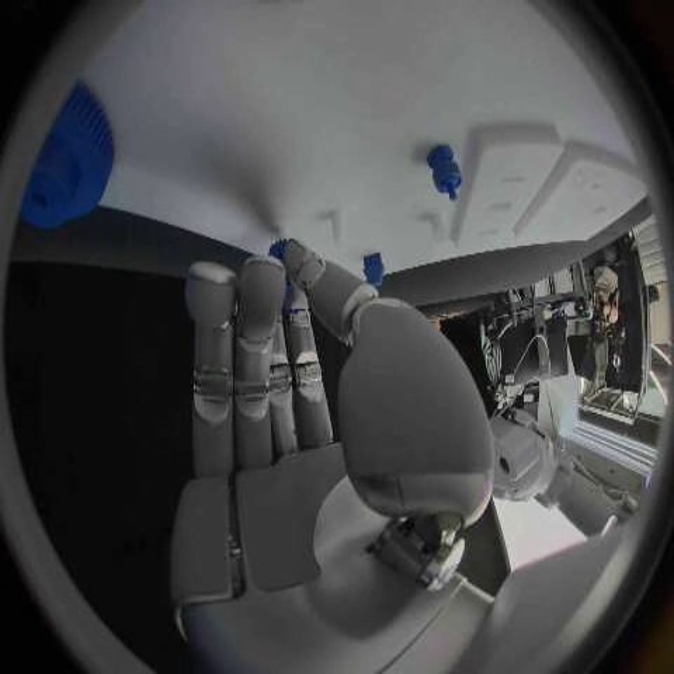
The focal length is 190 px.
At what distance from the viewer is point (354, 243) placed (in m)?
0.16

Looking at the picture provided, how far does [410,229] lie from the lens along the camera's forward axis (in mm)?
139

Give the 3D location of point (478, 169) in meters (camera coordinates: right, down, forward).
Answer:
(0.074, -0.068, 0.065)

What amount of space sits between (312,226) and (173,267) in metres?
0.14

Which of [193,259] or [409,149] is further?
[193,259]

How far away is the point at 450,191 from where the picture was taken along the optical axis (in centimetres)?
6.9

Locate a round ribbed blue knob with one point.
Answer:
(66, 156)

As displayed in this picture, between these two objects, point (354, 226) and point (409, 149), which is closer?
point (409, 149)

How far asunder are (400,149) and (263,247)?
0.11 metres

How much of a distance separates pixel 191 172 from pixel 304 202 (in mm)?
63

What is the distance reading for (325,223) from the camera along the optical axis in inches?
4.92

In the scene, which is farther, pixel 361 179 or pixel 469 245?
pixel 469 245

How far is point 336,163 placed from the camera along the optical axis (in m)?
0.08

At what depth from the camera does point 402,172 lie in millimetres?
82

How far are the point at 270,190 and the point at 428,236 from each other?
0.14m

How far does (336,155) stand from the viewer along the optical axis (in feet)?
0.24

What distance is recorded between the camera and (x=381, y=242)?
158mm

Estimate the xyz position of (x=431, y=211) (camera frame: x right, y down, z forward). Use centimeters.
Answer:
(7.2, -7.2, 11.4)
